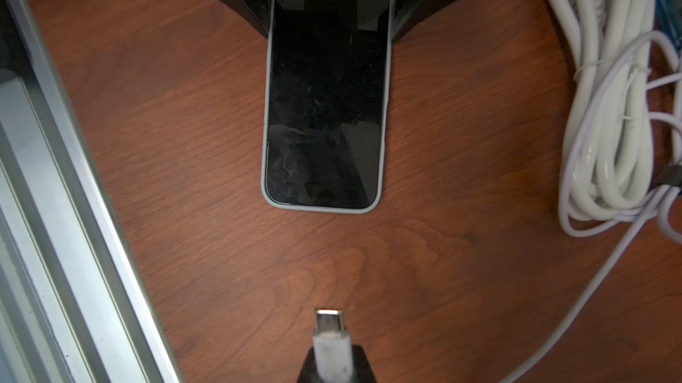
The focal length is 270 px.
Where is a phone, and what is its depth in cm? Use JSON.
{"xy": [327, 79], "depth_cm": 17.0}
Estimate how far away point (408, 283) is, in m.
0.178
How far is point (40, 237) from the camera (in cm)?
16.5
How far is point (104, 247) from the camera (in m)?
0.167
